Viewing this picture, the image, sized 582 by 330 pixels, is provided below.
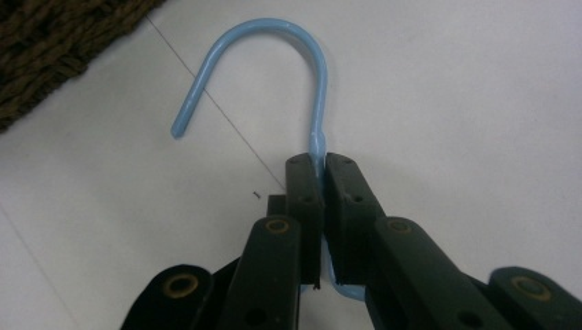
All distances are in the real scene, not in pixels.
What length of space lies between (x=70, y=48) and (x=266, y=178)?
86 millimetres

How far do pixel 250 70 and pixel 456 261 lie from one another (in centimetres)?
10.5

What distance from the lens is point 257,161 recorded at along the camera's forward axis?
0.113 m

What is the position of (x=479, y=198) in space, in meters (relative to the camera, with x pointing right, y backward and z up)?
(0.069, -0.108, -0.012)

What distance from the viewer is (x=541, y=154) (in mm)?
109

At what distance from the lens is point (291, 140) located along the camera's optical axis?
0.114m

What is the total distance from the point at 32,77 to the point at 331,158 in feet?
0.363

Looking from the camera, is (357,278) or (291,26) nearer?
(357,278)

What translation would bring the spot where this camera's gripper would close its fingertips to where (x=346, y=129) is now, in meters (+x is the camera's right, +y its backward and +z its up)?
(0.012, -0.001, 0.020)

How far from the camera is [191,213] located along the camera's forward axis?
0.113 meters

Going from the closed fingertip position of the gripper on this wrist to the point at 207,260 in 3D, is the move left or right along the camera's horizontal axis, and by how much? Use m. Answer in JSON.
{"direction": "left", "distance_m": 0.039}

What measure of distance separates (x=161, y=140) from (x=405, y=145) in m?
0.093

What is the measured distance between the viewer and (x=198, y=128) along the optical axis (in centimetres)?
11.6

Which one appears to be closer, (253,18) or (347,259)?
(347,259)

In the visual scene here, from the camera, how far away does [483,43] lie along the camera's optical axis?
0.114 metres

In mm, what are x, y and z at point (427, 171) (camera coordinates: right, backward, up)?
(51, -110, -2)

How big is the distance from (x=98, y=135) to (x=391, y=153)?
11.4cm

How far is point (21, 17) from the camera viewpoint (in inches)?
3.60

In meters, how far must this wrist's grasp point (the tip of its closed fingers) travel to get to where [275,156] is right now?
0.018

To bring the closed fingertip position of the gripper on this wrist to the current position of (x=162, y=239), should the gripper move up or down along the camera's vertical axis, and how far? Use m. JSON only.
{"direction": "down", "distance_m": 0.022}

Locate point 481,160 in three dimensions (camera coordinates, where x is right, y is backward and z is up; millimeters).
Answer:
(70, -110, 2)

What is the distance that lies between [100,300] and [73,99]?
79mm

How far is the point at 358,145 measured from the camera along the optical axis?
11.2 centimetres

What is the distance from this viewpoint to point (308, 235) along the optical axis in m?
0.072
